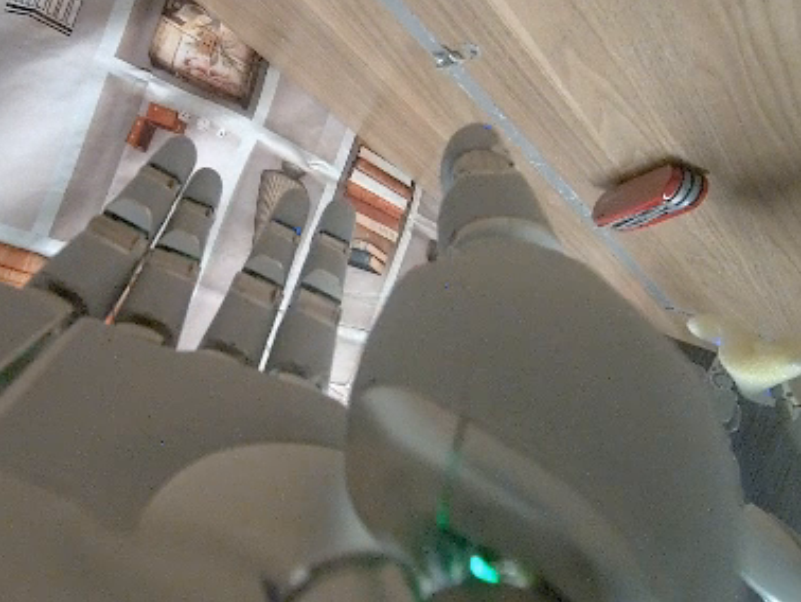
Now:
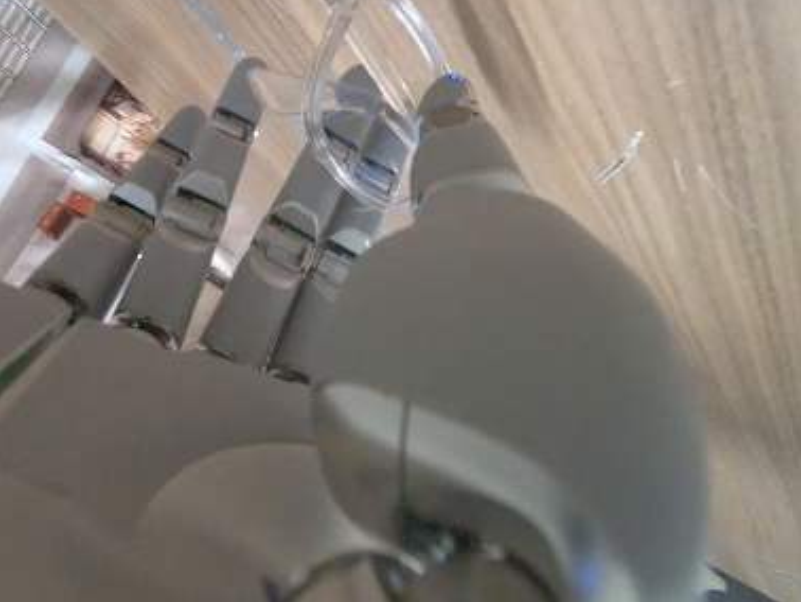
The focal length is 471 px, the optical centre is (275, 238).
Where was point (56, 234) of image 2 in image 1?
[143, 146]
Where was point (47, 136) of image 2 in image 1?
[120, 53]
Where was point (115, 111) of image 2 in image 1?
[176, 17]
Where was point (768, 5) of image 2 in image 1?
out of view
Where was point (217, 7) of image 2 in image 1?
out of view
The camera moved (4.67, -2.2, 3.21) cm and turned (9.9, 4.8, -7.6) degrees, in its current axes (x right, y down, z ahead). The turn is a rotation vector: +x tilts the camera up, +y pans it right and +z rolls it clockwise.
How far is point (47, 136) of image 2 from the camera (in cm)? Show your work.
Match in image 1: (120, 53)
Lens distortion: small, but non-square pixels can throw off triangulation
Depth ≈ 49.9 cm
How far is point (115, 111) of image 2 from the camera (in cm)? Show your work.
Match in image 1: (176, 17)
Lens distortion: small, but non-square pixels can throw off triangulation
Depth ≈ 52.7 cm
